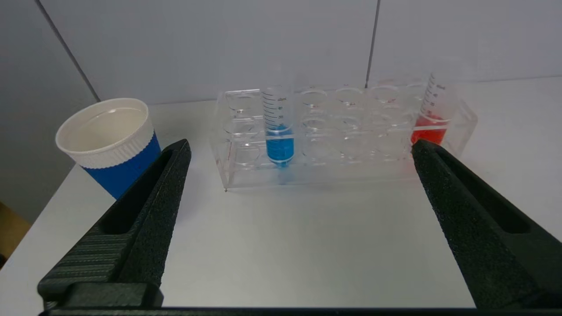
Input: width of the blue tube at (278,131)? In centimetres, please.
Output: Roughly 2.4 cm.
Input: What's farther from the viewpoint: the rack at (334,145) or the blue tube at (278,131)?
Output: The more distant is the rack.
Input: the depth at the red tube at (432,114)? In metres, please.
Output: It's roughly 0.256 m from the lens.
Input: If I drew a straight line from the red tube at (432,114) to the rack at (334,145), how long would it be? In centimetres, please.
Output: Somewhere around 10.6 cm.
